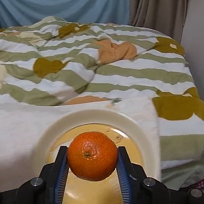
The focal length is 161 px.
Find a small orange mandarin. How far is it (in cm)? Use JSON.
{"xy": [93, 159], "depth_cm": 9.6}
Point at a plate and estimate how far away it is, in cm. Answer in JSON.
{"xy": [49, 139], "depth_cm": 27.1}
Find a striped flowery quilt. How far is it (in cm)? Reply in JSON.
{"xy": [80, 68], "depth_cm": 65.7}
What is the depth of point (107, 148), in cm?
10.2
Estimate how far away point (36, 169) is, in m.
0.231
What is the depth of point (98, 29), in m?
0.970
